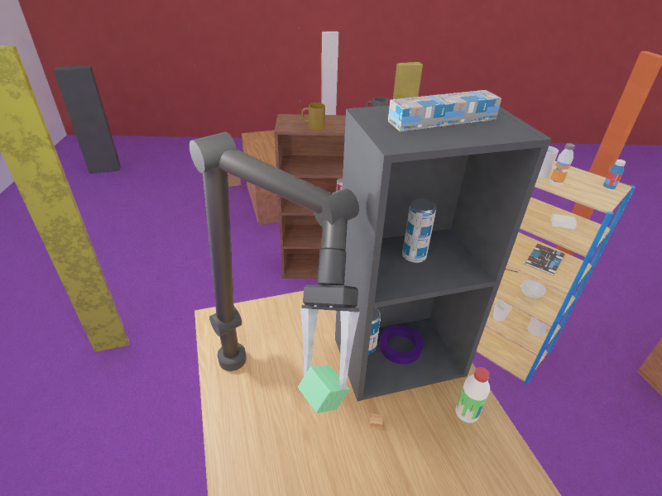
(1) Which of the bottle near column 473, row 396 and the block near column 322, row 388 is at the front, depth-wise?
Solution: block
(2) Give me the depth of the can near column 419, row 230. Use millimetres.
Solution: 887
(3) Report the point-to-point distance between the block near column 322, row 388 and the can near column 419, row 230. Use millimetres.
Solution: 386
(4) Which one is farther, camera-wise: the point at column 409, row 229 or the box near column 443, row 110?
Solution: point at column 409, row 229
